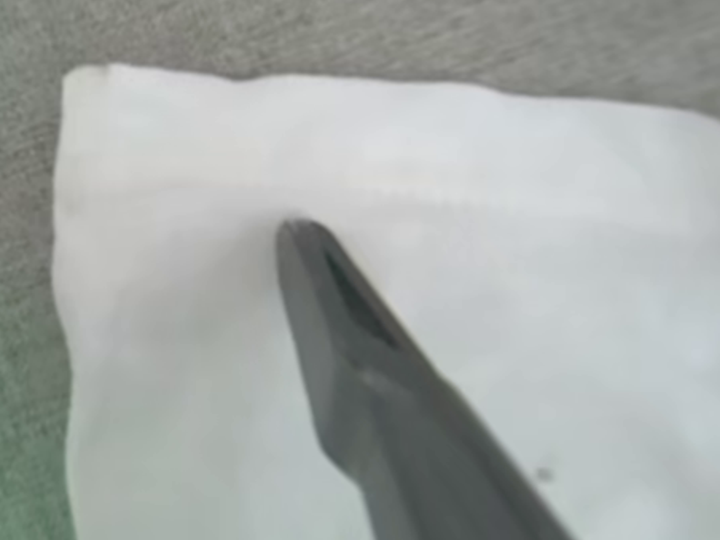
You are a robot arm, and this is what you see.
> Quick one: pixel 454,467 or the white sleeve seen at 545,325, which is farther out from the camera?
The farther one is the white sleeve seen at 545,325.
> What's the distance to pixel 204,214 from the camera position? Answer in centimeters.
Roughly 11.6 centimeters from the viewpoint.
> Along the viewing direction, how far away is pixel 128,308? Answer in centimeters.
Around 11.5 centimeters.
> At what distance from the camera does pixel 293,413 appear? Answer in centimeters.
11.9 centimeters.
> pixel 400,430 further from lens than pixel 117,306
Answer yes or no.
no
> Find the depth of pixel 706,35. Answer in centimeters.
I'd say 13.7 centimeters.
